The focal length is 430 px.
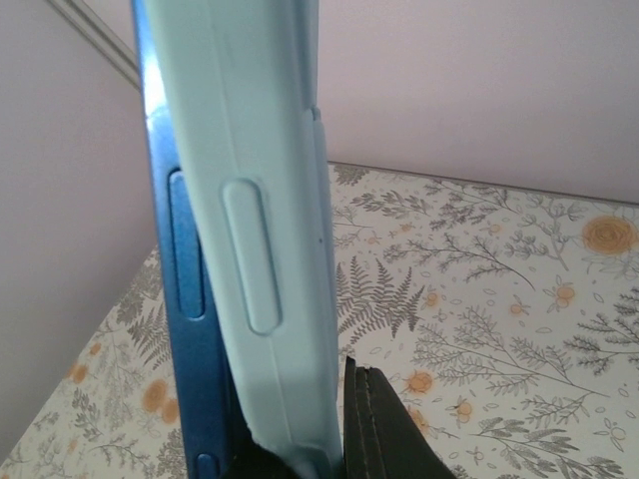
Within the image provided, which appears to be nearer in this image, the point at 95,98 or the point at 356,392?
the point at 356,392

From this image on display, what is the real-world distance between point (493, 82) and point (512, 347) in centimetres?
22.1

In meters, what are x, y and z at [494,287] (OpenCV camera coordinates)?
(0.162, 0.045, 0.393)

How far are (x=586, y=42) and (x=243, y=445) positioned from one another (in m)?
0.324

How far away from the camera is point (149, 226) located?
2.488 feet

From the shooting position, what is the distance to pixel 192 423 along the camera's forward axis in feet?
0.188

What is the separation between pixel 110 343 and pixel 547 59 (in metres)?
0.642

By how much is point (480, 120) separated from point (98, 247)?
2.001 ft

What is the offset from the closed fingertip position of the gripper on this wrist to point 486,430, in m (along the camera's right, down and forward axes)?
(0.129, 0.117, 0.240)

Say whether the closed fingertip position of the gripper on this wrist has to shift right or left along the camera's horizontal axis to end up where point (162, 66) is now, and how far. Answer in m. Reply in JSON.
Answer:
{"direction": "left", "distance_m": 0.017}

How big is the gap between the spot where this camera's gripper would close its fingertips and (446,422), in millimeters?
301

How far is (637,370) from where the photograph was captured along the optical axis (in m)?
0.307

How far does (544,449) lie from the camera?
310 mm

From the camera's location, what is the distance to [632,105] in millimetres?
296

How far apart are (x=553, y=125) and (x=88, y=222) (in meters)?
0.655

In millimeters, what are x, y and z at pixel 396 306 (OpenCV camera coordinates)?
(79, 68, 433)

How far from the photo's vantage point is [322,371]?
0.049 metres

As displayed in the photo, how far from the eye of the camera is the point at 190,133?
3.8 cm

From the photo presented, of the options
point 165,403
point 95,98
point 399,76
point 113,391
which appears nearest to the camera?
point 399,76

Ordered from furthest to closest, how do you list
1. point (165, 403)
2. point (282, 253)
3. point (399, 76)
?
point (165, 403)
point (399, 76)
point (282, 253)

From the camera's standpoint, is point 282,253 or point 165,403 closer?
point 282,253

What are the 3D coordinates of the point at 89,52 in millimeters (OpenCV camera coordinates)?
(-337, -274, 631)

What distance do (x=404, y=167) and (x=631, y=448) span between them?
1.156 feet

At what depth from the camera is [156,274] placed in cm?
66.9

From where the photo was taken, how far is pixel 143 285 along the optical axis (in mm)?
670

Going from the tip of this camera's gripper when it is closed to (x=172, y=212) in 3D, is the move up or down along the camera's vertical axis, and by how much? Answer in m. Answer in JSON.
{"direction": "up", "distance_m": 0.038}

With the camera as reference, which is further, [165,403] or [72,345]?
[72,345]
